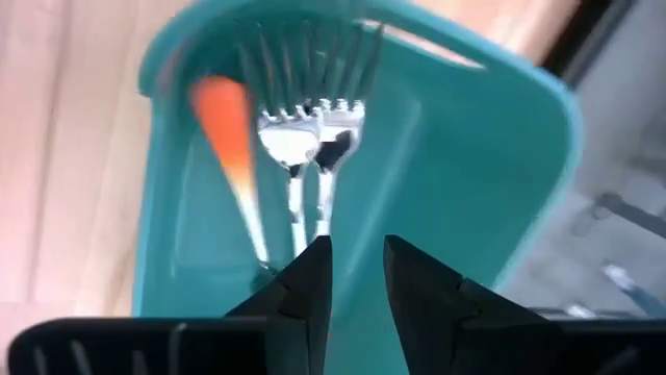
Q: Project the fingertip-to-orange handle at (225, 124) vector onto the approach axis: how long is it? [centimetres] Tell me briefly.
A: 4.4 centimetres or so.
Q: need to line the fingers up with the orange handle at (225, 124), which way, left or right? Tell me briefly.
A: My answer: left.
Q: I want to point straight at the orange handle at (225, 124). In my camera view, up or down? Tell me briefly.
A: The gripper should go up.
